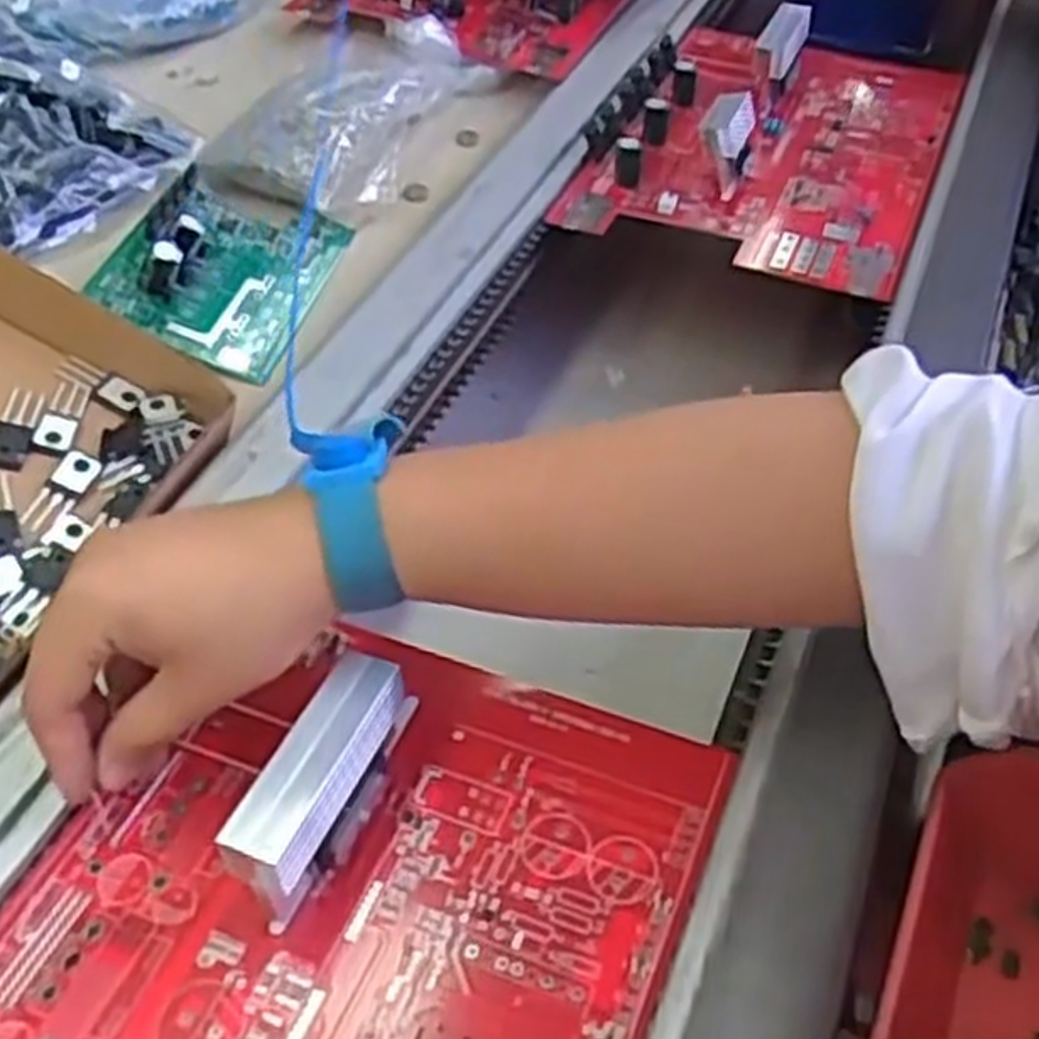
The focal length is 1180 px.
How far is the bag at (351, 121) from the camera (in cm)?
69.8
